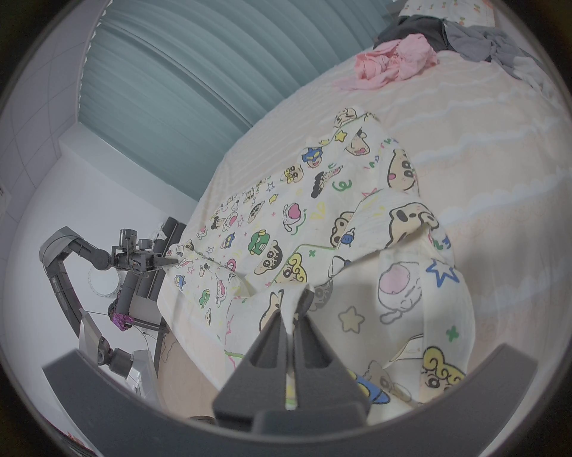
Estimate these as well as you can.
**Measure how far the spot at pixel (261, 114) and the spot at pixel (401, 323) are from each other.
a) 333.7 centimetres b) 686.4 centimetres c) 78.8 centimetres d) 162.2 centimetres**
d)

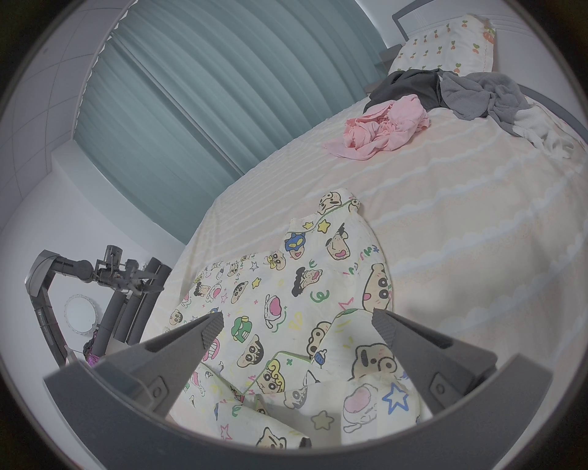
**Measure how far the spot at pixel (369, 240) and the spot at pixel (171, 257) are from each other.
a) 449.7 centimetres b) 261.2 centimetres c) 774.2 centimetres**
b)

